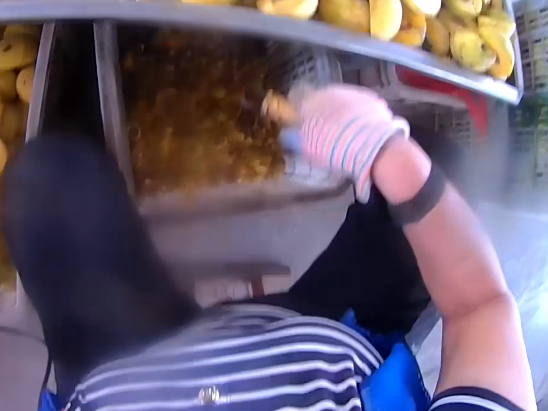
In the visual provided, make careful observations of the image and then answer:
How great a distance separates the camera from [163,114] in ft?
2.291

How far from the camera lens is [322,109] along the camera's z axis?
335mm

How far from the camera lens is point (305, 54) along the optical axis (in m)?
0.609

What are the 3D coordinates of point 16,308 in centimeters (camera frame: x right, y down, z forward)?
(-39.2, 17.2, 45.0)

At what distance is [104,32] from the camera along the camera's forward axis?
0.433 metres

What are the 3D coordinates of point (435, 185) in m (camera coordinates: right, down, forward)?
(0.155, -0.016, 0.321)

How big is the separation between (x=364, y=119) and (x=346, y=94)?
0.105 feet

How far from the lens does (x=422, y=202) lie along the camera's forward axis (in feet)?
1.063

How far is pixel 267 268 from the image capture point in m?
0.849

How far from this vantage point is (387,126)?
331mm

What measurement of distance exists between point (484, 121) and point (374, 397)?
0.797 metres

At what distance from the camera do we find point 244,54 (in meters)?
0.746

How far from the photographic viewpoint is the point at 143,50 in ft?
2.222

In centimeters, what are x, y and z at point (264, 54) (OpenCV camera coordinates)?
(-0.9, -33.1, 75.9)
